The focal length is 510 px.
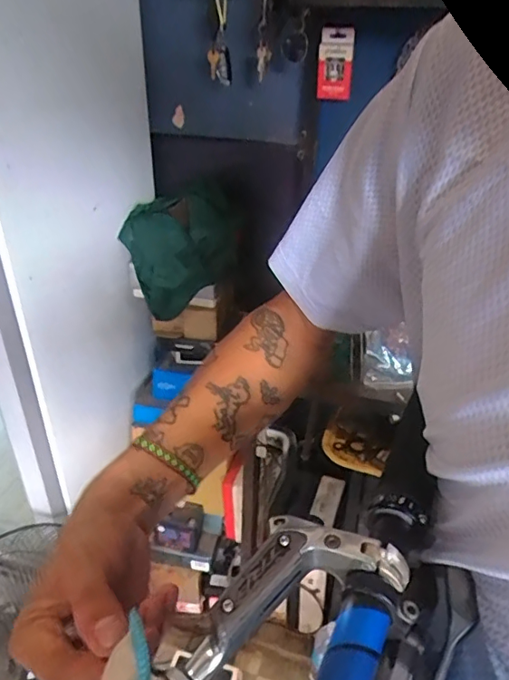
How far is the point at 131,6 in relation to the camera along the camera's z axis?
1080mm

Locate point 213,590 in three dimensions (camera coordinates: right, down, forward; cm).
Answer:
(-11.6, 70.8, 144.9)

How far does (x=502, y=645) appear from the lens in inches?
8.80

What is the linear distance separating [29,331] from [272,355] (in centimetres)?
70.9

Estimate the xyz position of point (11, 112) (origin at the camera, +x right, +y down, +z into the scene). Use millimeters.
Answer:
(-343, -320, 723)

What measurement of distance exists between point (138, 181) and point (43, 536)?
0.825m

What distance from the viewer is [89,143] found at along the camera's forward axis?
0.967 m

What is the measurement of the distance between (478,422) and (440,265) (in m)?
0.086

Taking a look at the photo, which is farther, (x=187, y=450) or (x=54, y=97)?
(x=54, y=97)

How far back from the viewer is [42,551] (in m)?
1.088

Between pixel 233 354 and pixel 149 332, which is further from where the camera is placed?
pixel 149 332

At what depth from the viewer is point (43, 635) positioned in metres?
0.289

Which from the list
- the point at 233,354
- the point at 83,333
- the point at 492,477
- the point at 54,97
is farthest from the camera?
the point at 83,333

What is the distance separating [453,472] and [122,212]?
3.384ft

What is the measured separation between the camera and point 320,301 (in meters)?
0.433

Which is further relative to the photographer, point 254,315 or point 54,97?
point 54,97

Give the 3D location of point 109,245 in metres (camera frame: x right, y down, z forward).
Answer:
(-0.318, -0.207, 1.122)

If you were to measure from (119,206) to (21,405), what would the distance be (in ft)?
1.532

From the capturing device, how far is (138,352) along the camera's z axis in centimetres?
139.1

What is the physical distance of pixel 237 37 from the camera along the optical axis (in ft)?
3.376

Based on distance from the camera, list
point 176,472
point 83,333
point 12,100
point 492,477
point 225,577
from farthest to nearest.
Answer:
point 225,577 → point 83,333 → point 12,100 → point 176,472 → point 492,477

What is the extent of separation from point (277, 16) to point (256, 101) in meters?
0.184

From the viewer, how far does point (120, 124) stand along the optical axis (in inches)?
43.93
